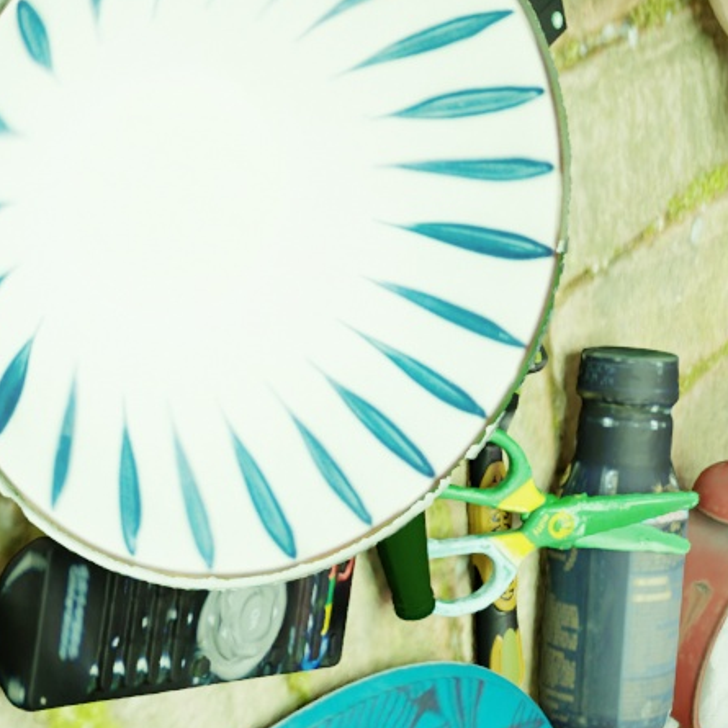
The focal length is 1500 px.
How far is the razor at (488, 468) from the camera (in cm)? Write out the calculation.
Edges: (541, 346), (515, 684)
Real size across the line of sight ≈ 12.7 cm
Size in pixels = √((541 - 515)² + (684 - 346)²) = 339 px
Distance = focal length · real size / size in pixels = 1500 · 12.7 / 339 = 56.2 cm
